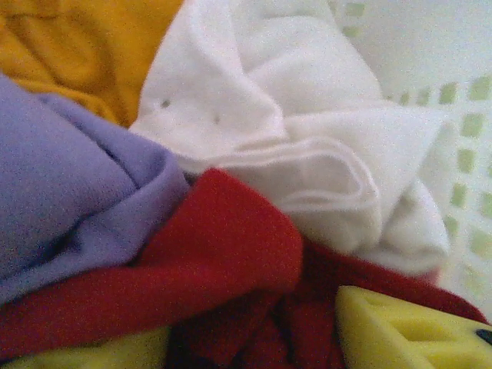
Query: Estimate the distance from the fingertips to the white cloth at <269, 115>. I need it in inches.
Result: 2.4 inches
